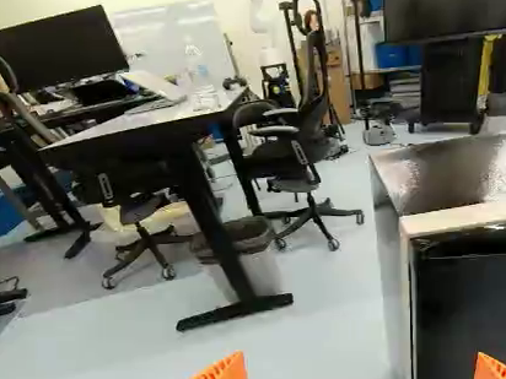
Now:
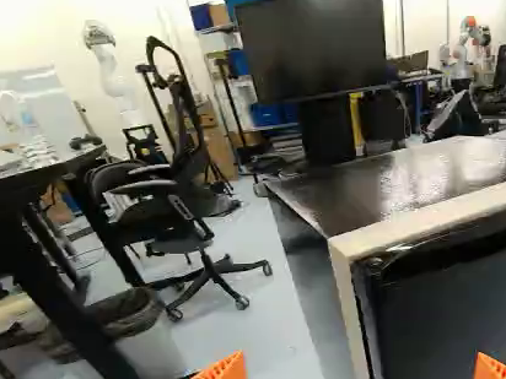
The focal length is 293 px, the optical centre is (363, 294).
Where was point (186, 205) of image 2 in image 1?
[303, 150]
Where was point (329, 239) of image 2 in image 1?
[400, 216]
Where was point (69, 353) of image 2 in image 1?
[209, 257]
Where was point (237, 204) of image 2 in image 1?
[345, 149]
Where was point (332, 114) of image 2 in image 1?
[458, 60]
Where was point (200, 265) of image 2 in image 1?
[305, 205]
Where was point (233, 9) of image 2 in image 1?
out of view
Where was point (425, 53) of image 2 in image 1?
out of view
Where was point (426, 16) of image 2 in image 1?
out of view
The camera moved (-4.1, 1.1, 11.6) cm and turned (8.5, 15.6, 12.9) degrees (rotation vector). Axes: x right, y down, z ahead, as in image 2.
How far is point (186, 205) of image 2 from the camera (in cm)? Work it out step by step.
Match in image 1: (303, 150)
Lens distortion: small
With the camera's turn undone = (303, 150) rotated by (-8.5, -15.6, -12.9) degrees = (191, 215)
Disparity in y = 215 − 205 = 10 px
Pixels from centre = 215 − 294 = -79 px
Depth = (focal length × move down − pixels from centre × move ahead) ÷ disparity = (293 × 1.1 − (-79) × 11.6) ÷ 10 = (322.3 − (-916.4)) ÷ 10 = 1238.7 ÷ 10 = 123.9 cm
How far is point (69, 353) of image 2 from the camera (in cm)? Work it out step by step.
Match in image 1: (209, 257)
Lens distortion: too large to triangulate
Depth ≈ 87.1 cm
